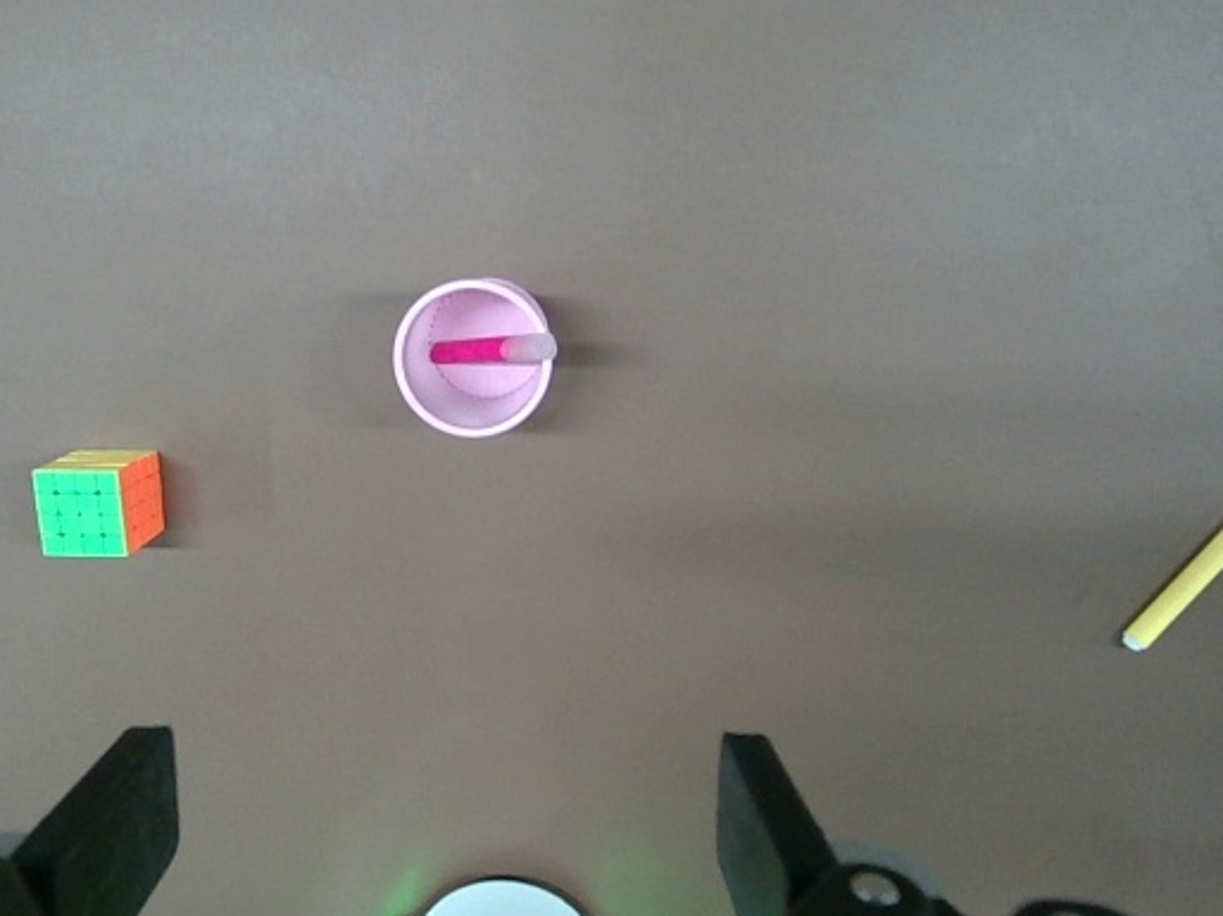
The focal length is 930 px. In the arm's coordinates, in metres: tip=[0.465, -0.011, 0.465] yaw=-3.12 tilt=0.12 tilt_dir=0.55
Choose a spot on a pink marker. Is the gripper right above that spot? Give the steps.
Pink marker: pixel (491, 348)
Where the gripper would land: (562, 430)
Offset right in the picture ≈ -0.038 m
Offset up in the picture ≈ 0.059 m
Picture right, in the arm's axes = (cos(yaw), sin(yaw)) = (cos(-3.12), sin(-3.12)) = (-1.000, -0.022)
Picture up, in the arm's axes = (-sin(yaw), cos(yaw)) = (0.022, -1.000)
Move = offset right * picture right + offset up * picture up = -0.038 * (-1.000, -0.022) + 0.059 * (0.022, -1.000) = (0.039, -0.058) m
Target = tip + move = (0.465, -0.011) + (0.039, -0.058) = (0.504, -0.069) m
Distance to move = sqrt(0.039^2 + (-0.058)^2) = 0.070 m
Lined up (within 0.02 m)? 0.070 >= 0.02, so no
